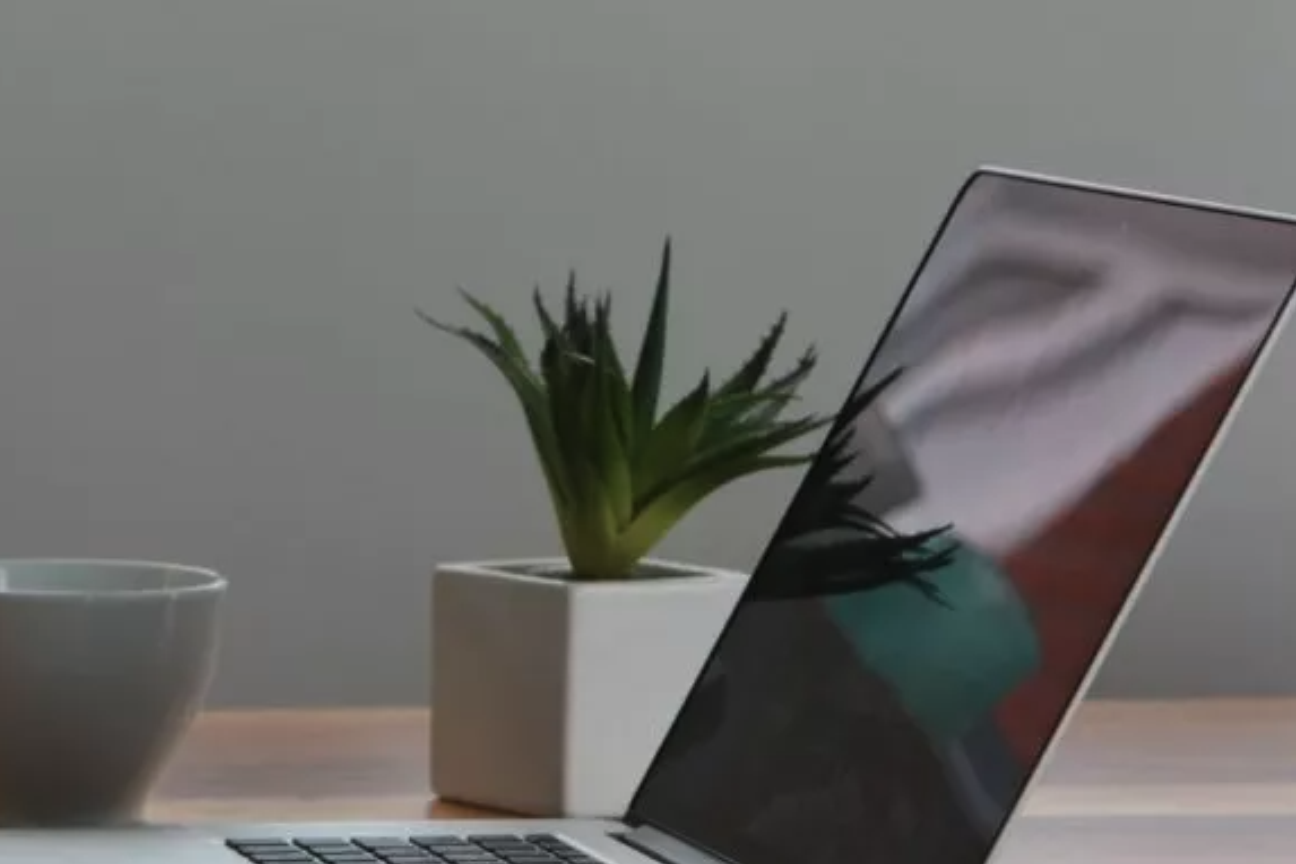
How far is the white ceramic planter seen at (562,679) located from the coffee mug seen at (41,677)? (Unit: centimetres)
The distance is about 16.6 centimetres.
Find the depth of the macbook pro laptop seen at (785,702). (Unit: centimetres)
It's 121.6 centimetres away.
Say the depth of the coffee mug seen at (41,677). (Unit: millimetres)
1241 millimetres.
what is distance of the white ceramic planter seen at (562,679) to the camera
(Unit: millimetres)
1312 millimetres from the camera.
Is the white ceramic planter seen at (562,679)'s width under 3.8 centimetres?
nope
